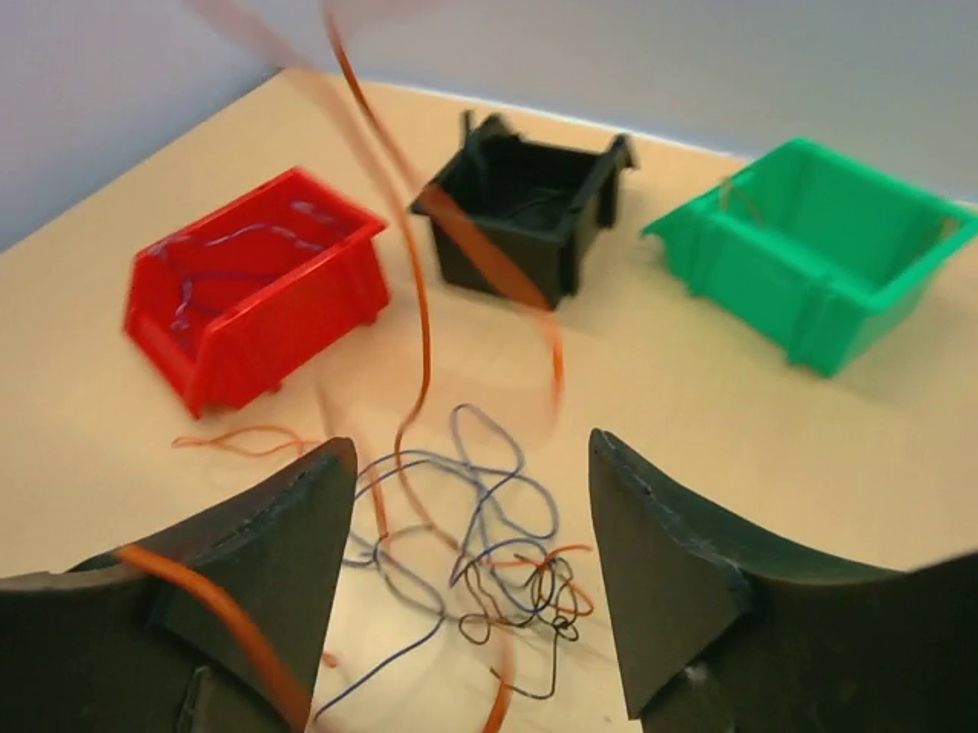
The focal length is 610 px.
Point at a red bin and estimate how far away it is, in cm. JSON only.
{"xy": [269, 306], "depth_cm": 39.3}
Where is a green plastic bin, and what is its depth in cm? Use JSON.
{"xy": [813, 245], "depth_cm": 46.8}
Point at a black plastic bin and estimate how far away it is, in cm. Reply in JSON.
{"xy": [541, 199], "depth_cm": 54.8}
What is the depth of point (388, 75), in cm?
73.0
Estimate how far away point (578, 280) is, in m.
0.46
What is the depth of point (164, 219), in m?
0.59
